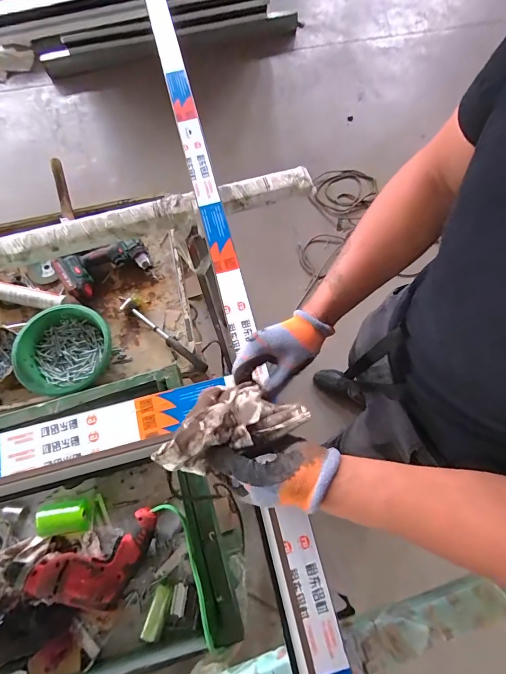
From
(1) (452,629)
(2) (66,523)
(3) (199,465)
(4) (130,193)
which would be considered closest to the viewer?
(3) (199,465)

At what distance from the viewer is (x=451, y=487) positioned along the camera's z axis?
1.092ft

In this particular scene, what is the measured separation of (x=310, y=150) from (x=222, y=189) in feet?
4.683

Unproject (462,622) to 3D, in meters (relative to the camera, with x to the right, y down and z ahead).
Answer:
(0.310, 0.424, 0.517)

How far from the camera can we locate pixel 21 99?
205.2 centimetres

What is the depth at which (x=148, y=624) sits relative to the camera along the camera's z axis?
632mm

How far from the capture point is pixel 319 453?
0.365m

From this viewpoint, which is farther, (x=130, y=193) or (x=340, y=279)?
(x=130, y=193)

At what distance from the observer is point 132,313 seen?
0.939 meters

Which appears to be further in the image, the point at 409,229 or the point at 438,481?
the point at 409,229

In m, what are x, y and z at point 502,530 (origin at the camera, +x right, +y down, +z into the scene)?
(0.211, 0.164, 0.295)

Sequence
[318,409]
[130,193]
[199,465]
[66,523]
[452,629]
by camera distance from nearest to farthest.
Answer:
[199,465] → [452,629] → [66,523] → [318,409] → [130,193]

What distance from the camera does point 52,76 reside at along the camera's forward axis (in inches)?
82.41

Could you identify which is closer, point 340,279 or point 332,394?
point 340,279

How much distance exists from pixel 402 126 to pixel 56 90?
79.86 inches

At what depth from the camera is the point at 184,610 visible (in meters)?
0.644

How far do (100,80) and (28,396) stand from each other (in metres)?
2.147

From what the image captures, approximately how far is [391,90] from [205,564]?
241.3 centimetres

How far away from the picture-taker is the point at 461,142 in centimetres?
38.9

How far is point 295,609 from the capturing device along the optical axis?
1.598ft

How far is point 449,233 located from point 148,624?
783mm

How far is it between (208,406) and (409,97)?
226.3cm

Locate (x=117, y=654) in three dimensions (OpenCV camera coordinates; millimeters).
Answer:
(-251, 591, 648)
